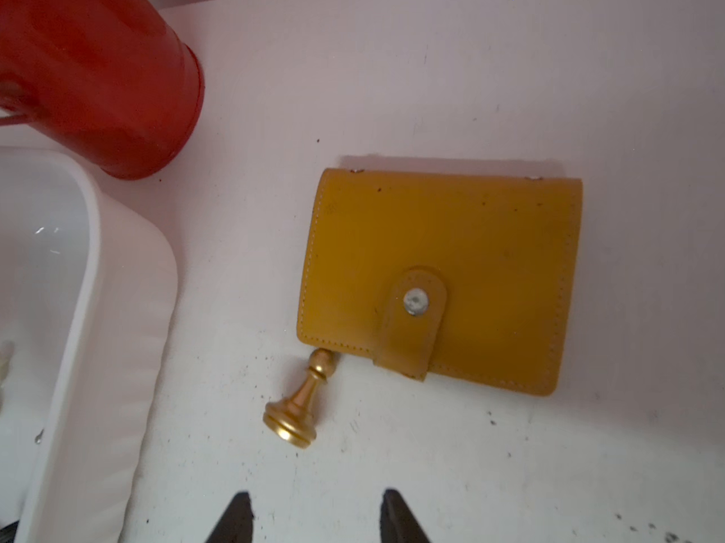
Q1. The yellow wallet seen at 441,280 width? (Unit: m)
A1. 0.106 metres

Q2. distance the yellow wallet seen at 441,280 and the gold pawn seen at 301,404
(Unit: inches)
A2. 3.0 inches

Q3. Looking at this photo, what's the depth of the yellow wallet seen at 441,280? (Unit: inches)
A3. 5.9 inches

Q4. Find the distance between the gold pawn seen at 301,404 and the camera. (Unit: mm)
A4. 165 millimetres

